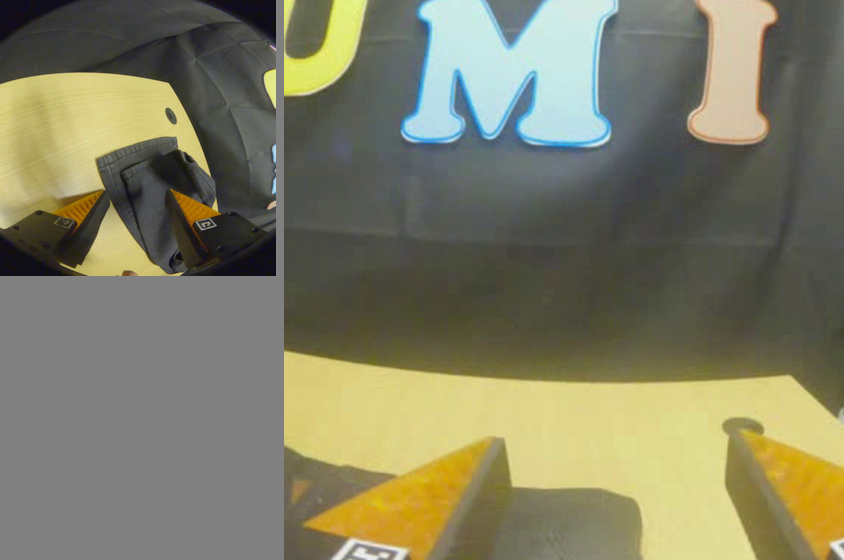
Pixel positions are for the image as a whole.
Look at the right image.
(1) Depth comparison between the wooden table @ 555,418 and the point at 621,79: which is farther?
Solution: the point at 621,79
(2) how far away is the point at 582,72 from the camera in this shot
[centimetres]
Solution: 78.1 centimetres
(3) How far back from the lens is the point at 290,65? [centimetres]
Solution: 79.4 centimetres
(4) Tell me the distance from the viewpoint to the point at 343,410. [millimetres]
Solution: 621 millimetres
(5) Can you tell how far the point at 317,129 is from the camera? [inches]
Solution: 32.3 inches
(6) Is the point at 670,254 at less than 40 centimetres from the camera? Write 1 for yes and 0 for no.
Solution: 0
